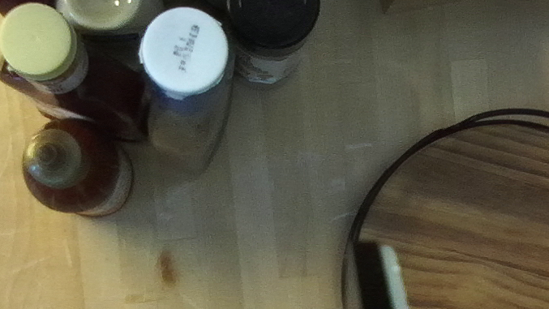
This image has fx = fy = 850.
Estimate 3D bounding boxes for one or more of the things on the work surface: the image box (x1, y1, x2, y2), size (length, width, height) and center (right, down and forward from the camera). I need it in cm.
- white capped bottle: [139, 7, 233, 173]; [6.2, 4.3, 21.1]; [-5.0, -2.4, 51.8] cm

